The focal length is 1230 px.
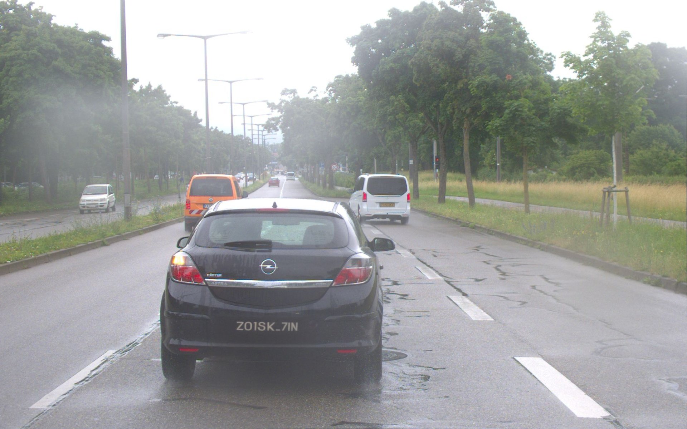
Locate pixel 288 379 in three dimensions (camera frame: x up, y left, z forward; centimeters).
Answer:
(-114, 35, 828)

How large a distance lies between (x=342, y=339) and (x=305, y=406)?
51cm

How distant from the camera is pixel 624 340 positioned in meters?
12.5

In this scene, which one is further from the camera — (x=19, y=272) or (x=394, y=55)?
(x=394, y=55)

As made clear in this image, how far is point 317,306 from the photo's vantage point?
8.35 meters

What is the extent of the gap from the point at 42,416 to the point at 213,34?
65.2 metres

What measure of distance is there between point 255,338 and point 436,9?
185 feet

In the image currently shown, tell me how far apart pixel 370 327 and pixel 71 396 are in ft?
6.91

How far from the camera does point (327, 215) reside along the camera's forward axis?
8492 mm

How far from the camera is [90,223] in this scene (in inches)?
1269

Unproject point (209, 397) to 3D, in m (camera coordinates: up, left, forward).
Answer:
(-1.29, 0.92, 8.54)

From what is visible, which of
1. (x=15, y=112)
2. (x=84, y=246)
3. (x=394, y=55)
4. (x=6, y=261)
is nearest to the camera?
(x=6, y=261)

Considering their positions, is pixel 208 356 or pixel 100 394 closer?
pixel 208 356

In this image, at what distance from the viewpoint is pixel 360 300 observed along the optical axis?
328 inches

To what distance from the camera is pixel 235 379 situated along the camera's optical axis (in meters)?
8.26

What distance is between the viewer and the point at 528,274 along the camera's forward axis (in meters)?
21.3

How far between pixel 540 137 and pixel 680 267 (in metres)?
19.0

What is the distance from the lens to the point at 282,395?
329 inches

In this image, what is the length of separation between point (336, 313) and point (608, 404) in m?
2.04

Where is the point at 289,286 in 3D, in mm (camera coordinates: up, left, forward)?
(-514, 353, 8339)

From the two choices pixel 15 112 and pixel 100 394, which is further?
pixel 15 112

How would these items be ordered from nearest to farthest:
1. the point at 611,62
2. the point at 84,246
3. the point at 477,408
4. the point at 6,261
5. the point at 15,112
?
the point at 477,408
the point at 6,261
the point at 84,246
the point at 611,62
the point at 15,112

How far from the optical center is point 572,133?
39801 mm
